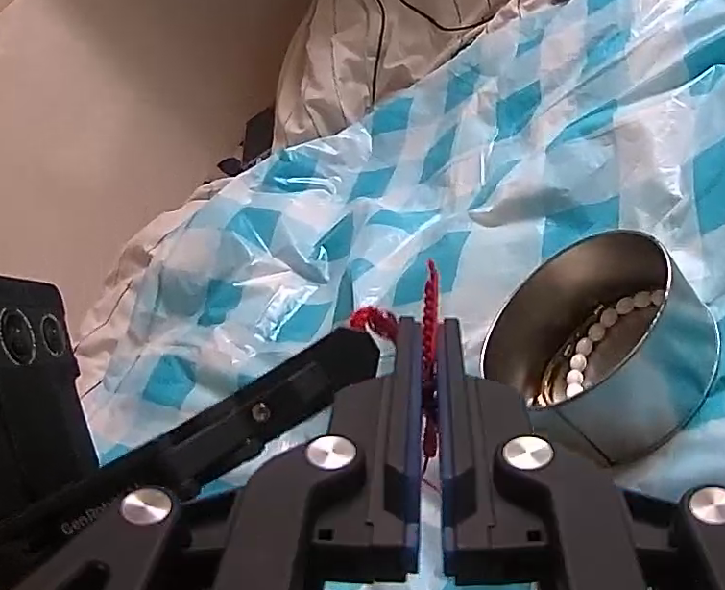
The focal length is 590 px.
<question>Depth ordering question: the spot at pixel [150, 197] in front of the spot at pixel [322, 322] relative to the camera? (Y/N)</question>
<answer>N</answer>
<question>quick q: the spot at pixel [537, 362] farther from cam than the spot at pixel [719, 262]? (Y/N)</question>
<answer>Y</answer>
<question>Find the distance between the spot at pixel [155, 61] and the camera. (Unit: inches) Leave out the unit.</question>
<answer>39.5</answer>
